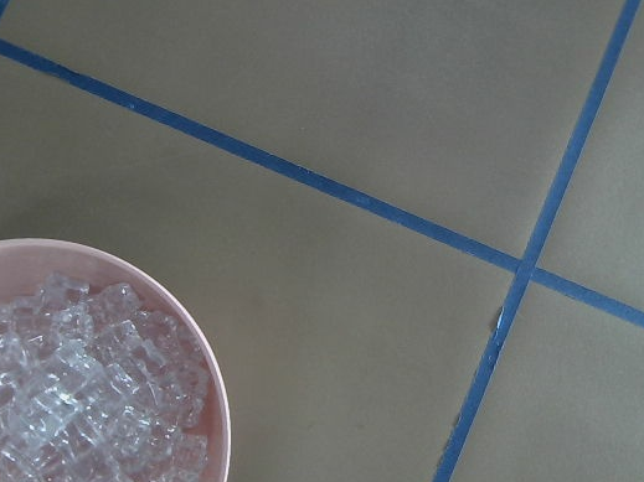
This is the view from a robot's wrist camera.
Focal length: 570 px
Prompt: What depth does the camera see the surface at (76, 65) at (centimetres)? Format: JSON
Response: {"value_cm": 39.6}

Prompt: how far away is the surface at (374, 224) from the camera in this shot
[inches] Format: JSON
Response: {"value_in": 15.3}

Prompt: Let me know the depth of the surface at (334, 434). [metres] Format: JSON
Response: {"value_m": 0.378}

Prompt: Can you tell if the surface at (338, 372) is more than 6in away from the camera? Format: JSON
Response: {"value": true}

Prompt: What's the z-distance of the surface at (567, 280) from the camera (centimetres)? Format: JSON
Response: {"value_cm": 38.5}

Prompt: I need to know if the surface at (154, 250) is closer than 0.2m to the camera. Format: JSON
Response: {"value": false}

